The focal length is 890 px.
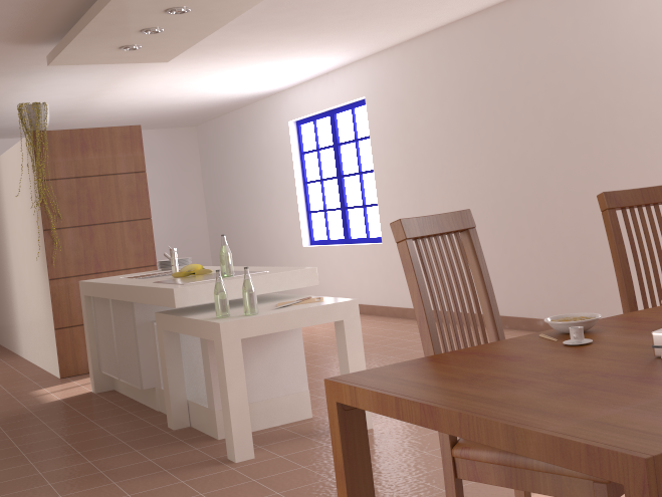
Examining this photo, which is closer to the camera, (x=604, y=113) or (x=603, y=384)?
(x=603, y=384)

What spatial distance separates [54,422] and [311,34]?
11.5 ft

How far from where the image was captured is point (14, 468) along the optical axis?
14.7 ft

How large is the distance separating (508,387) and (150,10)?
3971 mm

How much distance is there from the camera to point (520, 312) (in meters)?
6.95

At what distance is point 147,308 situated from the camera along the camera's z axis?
17.9ft

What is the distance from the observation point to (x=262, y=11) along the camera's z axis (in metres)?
6.00

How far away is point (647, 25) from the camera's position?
552 centimetres

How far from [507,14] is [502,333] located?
464cm

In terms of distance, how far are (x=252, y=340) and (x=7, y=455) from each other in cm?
146

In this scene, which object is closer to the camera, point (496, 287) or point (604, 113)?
point (604, 113)

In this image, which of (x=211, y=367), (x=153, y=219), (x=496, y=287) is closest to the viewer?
(x=211, y=367)

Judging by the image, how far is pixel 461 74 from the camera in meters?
7.20

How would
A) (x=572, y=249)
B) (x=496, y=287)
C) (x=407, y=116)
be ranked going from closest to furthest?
1. (x=572, y=249)
2. (x=496, y=287)
3. (x=407, y=116)

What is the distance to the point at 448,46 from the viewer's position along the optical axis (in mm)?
7300

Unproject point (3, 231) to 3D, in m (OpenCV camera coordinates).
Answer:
(-3.33, -0.17, 9.01)

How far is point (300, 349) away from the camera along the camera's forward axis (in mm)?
4819

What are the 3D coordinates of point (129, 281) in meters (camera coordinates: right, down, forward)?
(-1.27, 0.21, 5.58)

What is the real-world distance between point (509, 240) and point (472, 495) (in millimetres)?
3845

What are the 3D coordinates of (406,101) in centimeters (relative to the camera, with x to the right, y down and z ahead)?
(68, -132, 794)

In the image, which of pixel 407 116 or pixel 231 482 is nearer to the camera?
pixel 231 482

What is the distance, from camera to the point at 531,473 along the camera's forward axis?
83.1 inches

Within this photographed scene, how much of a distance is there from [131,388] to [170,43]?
2.35 meters
